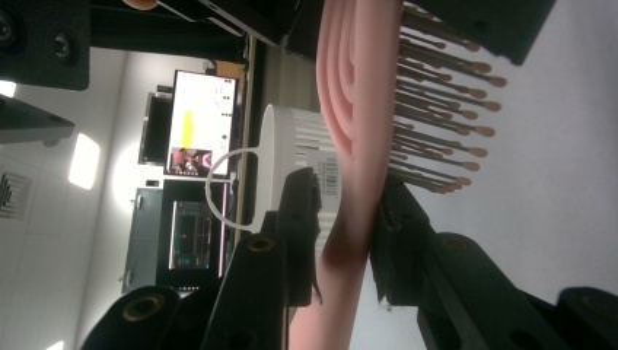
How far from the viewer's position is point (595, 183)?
0.12 meters

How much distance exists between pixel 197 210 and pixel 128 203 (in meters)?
2.35

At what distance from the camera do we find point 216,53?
6.700ft

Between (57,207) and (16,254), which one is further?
(57,207)

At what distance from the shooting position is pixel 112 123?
364.2 cm

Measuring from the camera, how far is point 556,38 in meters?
0.14

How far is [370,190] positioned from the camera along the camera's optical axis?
83mm

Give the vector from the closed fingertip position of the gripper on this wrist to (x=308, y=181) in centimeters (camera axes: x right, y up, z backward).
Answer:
(-1.0, 0.5, 1.2)

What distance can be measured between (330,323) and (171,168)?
1.82 m

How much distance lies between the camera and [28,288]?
2.69m

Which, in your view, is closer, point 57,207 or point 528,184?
point 528,184

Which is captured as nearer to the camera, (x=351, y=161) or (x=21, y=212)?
(x=351, y=161)

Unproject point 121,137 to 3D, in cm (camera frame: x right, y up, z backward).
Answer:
(-218.3, 43.4, -365.0)

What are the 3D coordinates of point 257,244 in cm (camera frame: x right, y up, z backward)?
(-1.2, -1.6, -7.3)

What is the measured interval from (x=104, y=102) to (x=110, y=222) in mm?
1371

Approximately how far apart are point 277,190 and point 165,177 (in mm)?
1662

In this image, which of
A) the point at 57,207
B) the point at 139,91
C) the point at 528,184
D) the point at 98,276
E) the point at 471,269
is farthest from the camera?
the point at 139,91

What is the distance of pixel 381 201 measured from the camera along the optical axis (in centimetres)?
8.8

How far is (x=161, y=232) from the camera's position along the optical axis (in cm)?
169.7

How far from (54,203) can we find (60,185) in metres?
0.18

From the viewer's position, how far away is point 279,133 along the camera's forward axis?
0.852 ft

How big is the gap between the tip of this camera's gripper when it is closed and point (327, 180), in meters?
0.15

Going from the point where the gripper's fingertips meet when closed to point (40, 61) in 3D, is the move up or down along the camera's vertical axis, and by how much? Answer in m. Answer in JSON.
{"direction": "up", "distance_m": 0.041}

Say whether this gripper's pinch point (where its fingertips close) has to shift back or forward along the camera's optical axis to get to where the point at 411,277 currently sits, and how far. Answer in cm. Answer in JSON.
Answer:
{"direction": "back", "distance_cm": 3.6}

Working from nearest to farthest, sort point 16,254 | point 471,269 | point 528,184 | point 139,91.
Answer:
point 471,269, point 528,184, point 16,254, point 139,91

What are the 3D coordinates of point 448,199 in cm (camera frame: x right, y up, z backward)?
(8.7, -1.5, -19.9)

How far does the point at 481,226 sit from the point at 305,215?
0.430ft
